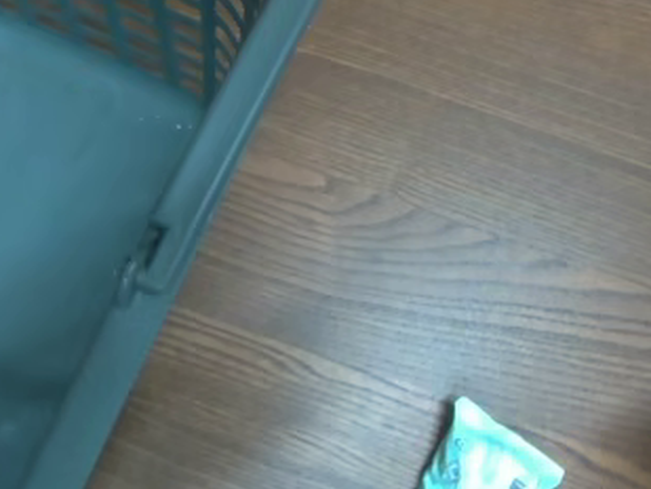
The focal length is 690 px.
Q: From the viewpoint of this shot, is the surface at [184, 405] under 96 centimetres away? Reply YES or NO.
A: YES
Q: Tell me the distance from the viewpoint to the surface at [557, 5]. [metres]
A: 0.535 metres
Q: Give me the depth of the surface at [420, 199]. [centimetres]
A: 50.2 centimetres
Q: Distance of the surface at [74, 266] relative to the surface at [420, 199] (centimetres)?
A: 24.7 centimetres
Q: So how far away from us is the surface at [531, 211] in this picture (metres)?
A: 0.506 metres
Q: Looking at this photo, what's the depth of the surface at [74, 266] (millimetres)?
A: 467 millimetres
